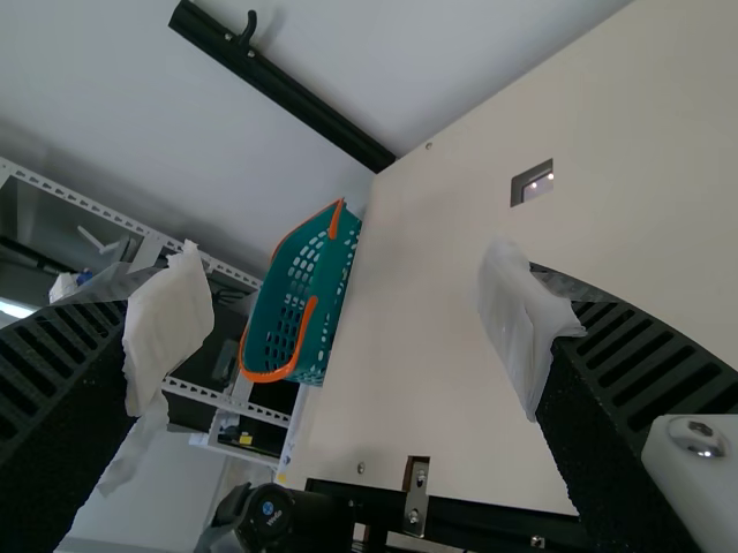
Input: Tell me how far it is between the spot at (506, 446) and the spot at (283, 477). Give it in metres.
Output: 0.982 metres.
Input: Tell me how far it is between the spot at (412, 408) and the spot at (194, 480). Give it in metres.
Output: 2.412 metres.
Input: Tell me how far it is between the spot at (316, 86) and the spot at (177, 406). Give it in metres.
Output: 0.953 metres.
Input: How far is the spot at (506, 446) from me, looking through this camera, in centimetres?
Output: 44.1 centimetres.
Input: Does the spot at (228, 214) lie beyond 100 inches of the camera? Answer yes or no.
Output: No.
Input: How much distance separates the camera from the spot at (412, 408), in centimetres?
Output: 57.2 centimetres.
